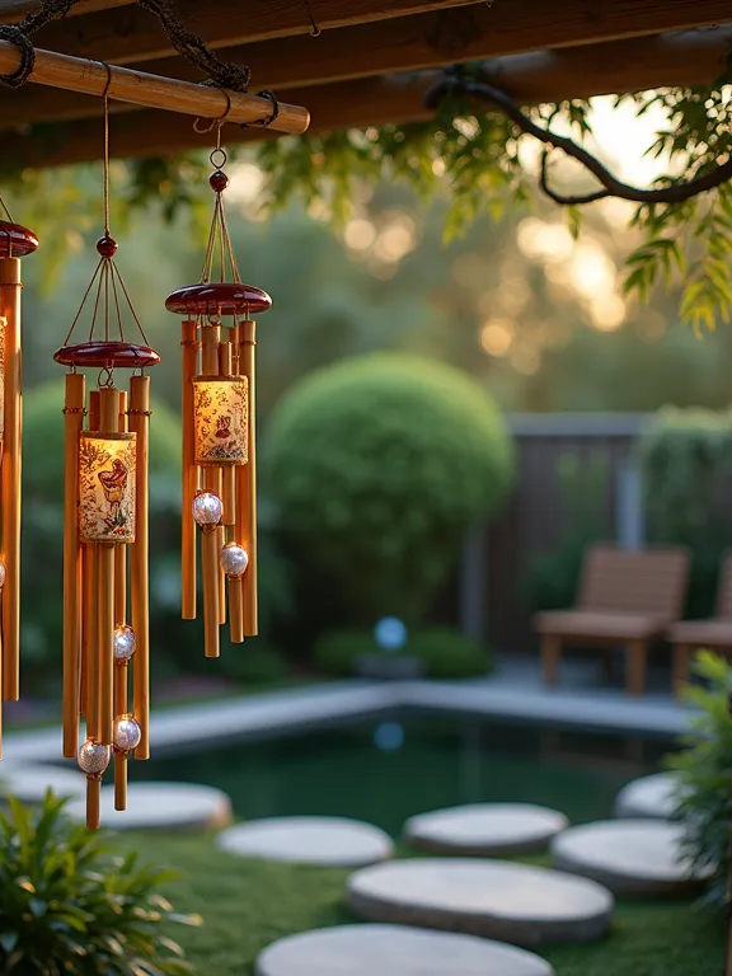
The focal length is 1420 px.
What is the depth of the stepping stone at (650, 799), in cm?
553.7
